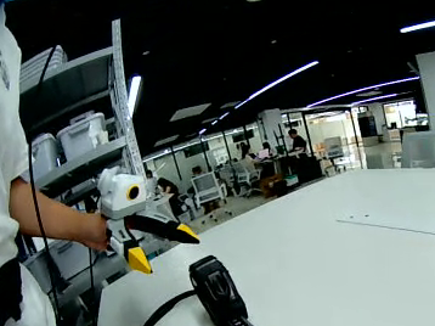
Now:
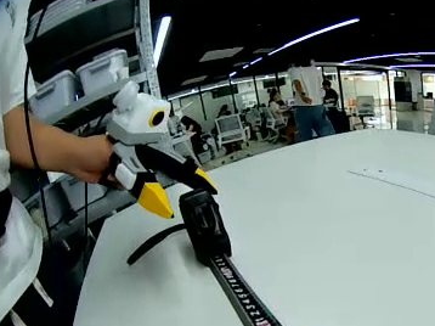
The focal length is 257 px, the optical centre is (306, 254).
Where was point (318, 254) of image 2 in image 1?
[330, 304]
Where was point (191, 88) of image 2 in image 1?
[164, 148]
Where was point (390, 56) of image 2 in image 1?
[351, 93]
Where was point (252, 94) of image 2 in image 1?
[222, 149]
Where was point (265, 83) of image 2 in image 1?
[234, 137]
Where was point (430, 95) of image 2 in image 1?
[394, 125]
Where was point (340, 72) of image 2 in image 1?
[305, 117]
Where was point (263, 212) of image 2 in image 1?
[266, 271]
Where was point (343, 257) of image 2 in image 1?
[353, 303]
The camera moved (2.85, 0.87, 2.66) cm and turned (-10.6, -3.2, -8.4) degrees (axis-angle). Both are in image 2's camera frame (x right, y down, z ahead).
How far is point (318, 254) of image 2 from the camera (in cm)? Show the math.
Same point in image 1: (330, 304)
Lens distortion: small
With the camera's turn undone = (330, 304) rotated by (10.6, 3.2, 8.4) degrees = (340, 260)
Parallax in x = 340 - 318 = 22 px
Pixels from centre = 340 - 306 = 34 px
Depth = (focal length * move right - pixels from centre * move ahead) / parallax = (257 * 2.85 - 34 * 2.66) / 22 = (732.45 - 90.44) / 22 = 642.01 / 22 = 29.2 cm
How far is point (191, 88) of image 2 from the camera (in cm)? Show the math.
Same point in image 1: (164, 148)
Lens distortion: too large to triangulate
Depth by eye ~ 469.5 cm
